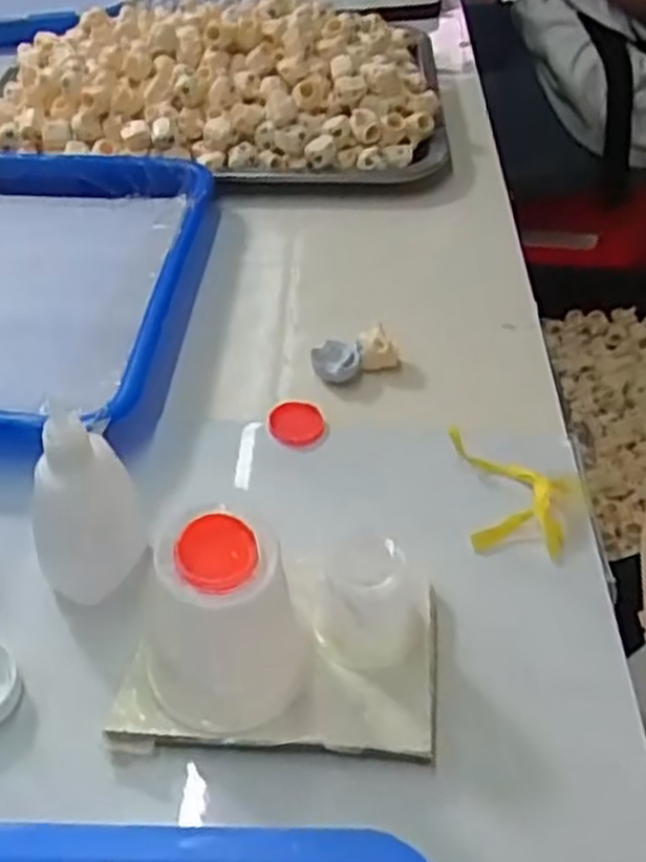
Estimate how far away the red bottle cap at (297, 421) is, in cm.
38.9
